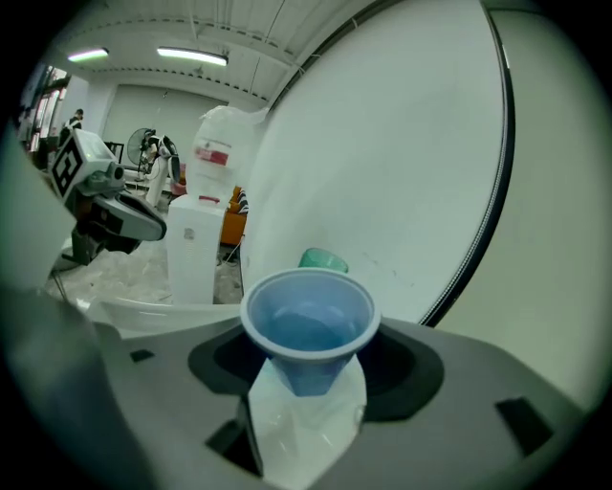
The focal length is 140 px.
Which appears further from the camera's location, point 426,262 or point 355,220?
point 355,220

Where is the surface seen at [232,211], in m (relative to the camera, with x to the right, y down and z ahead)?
(-0.975, -0.397, 1.684)

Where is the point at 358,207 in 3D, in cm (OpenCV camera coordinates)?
(10.8, -7.8, 30.8)

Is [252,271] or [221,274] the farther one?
[221,274]

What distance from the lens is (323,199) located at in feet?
1.388

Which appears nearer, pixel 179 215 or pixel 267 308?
pixel 267 308

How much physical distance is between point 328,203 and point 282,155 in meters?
0.778

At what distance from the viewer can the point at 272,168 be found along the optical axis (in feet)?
3.653

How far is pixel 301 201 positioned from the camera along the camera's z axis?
543 millimetres

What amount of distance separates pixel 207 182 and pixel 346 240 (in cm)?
69.5

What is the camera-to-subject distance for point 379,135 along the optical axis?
276 millimetres

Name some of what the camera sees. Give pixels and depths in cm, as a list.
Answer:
- cup (308, 326): 10.2 cm

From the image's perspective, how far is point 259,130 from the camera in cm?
299.5

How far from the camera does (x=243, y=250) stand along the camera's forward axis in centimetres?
155.7

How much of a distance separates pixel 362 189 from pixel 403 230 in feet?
0.449

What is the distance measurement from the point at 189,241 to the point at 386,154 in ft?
2.889

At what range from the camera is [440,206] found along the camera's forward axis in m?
0.169

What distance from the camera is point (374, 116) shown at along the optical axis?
290 millimetres
